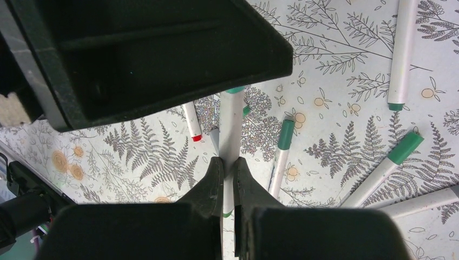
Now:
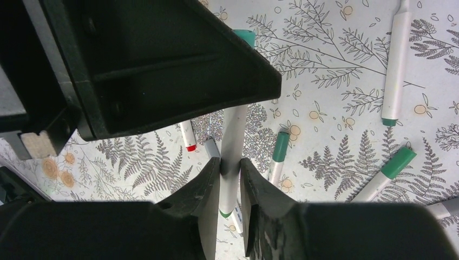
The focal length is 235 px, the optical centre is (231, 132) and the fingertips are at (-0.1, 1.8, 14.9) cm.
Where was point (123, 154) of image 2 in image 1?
[130, 146]
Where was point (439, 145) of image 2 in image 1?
[447, 130]
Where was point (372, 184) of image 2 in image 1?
[378, 171]
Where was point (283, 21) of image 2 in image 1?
[286, 7]
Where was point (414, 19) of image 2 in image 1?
[421, 1]
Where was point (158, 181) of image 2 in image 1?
[165, 172]
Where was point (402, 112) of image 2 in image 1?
[409, 96]
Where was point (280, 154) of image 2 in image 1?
[285, 142]
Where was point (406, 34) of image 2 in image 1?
[412, 16]
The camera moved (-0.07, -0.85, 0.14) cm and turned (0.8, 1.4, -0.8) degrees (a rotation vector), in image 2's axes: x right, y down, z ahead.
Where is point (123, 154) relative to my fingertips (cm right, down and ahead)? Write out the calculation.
In image 1: (130, 146)
Lens distortion: small
With the camera's turn undone = (130, 146) rotated by (-0.8, -1.4, 0.8) degrees = (123, 148)
Shift in y = 148 − 154 = -6 px, too small to triangulate
Depth ≈ 32.6 cm
Right of the camera = (x − centre x) × depth / focal length = (123 − 231) × 32.6 / 235 = -15.0 cm
Down from the camera = (y − centre y) × depth / focal length = (154 − 132) × 32.6 / 235 = 3.1 cm
From the fingertips = (right, down, depth) − fingertips = (-15.0, 3.1, 32.6) − (-0.1, 1.8, 14.9) = (-14.9, 1.3, 17.7) cm
Would closing now pinch that exact spot? no
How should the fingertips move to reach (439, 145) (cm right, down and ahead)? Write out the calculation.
In image 1: (447, 130)
Lens distortion: small
With the camera's turn undone = (447, 130) rotated by (-0.8, -1.4, 0.8) degrees = (437, 136)
Shift in y = 136 − 145 = -9 px, too small to triangulate
Depth ≈ 20.4 cm
Right of the camera ≈ 18.3 cm
Down from the camera ≈ 1.2 cm
From the fingertips = (right, down, depth) − fingertips = (18.3, 1.2, 20.4) − (-0.1, 1.8, 14.9) = (18.4, -0.6, 5.5) cm
Would closing now pinch that exact spot? no
